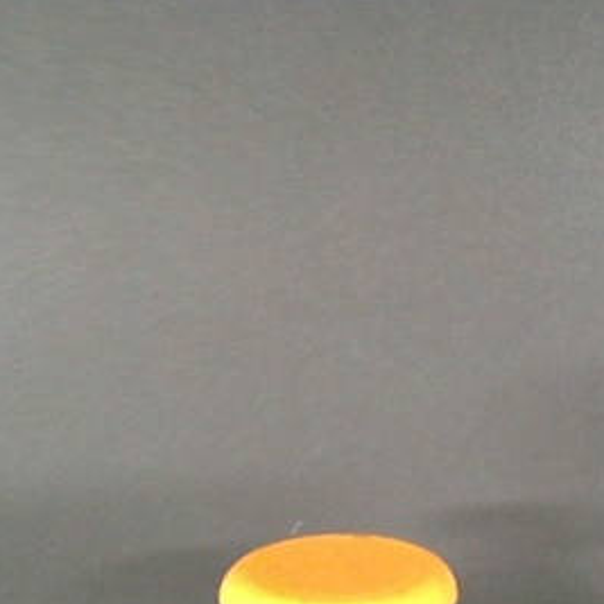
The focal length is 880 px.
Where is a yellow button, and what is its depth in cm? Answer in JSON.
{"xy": [338, 598], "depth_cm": 14.7}
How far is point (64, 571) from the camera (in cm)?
22.9
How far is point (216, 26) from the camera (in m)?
0.211
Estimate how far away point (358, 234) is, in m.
0.216
